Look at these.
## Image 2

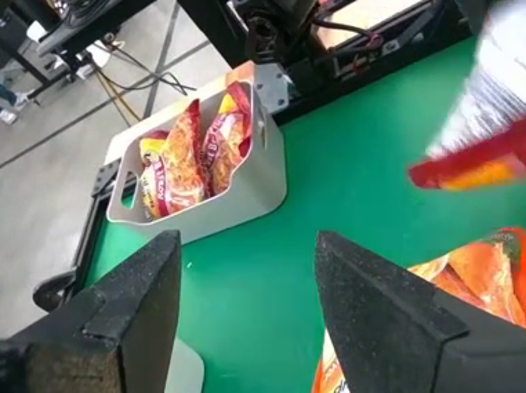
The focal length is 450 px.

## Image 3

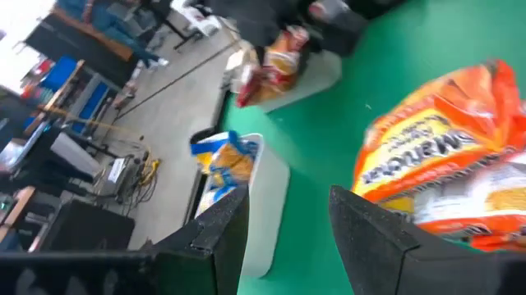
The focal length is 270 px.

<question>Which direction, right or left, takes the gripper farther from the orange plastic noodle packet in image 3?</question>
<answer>left</answer>
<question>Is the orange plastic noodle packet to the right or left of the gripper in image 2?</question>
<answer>left</answer>
